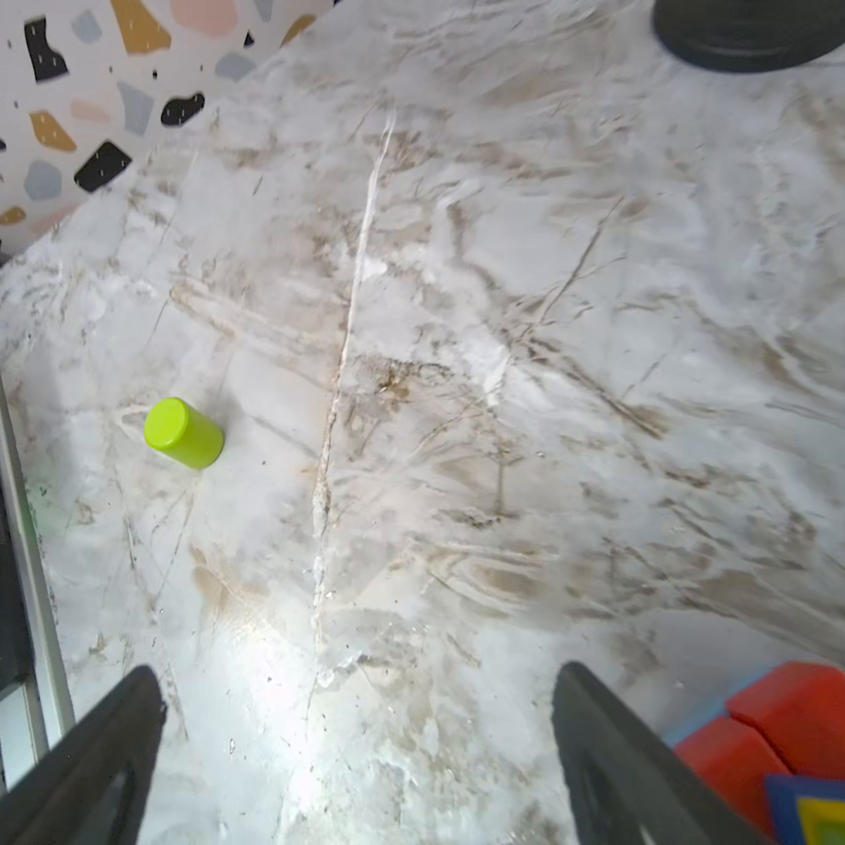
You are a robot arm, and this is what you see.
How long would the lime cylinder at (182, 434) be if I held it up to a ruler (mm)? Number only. 46
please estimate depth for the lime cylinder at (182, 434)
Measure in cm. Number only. 26.4
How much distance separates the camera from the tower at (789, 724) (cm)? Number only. 14.6
